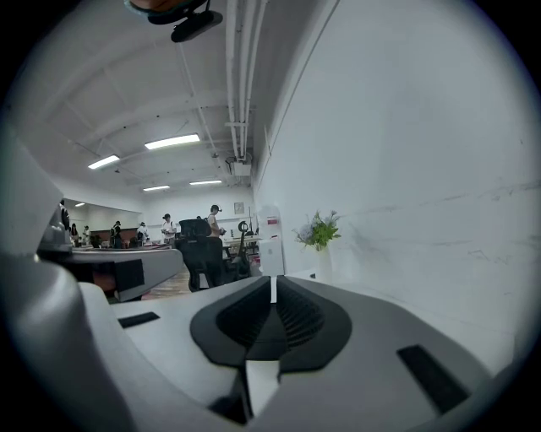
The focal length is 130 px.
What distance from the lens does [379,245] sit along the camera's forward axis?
0.369 metres

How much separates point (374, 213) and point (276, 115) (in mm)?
1696

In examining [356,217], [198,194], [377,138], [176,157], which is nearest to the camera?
[377,138]

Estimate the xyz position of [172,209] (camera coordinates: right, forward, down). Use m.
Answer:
(-3.829, 4.204, -0.177)

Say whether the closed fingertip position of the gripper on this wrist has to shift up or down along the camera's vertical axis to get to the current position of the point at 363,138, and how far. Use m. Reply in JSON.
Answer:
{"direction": "up", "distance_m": 0.346}

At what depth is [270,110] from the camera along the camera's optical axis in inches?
65.73

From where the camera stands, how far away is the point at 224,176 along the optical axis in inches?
179.40

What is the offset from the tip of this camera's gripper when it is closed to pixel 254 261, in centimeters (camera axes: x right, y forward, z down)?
(-28.0, 194.5, 73.5)

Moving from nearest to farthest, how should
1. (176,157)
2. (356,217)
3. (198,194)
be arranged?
(356,217) → (176,157) → (198,194)

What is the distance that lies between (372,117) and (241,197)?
4.718 metres

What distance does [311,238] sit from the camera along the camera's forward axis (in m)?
0.476

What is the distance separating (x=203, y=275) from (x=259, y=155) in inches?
113.03

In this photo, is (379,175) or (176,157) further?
(176,157)

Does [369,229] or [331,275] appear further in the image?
[331,275]

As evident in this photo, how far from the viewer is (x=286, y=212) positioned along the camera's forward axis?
139.7 cm

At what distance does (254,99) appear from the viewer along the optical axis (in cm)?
217.2

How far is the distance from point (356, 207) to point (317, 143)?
0.476 m

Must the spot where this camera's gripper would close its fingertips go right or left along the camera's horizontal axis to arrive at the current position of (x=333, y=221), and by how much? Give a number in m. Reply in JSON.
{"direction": "right", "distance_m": 0.237}

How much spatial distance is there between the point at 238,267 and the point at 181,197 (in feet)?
14.477

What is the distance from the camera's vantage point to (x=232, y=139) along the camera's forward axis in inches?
128.38

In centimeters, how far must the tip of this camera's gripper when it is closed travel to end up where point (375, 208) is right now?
47.2

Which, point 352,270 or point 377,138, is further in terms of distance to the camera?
point 352,270

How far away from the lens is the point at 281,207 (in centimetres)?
161.7

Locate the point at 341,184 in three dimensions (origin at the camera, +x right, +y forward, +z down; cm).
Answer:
(32.9, 55.6, -14.3)

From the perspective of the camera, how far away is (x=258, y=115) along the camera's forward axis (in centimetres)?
241.9

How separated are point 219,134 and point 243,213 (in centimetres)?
276.3

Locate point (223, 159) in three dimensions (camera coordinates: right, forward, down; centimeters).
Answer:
(-161.0, 390.7, -181.5)
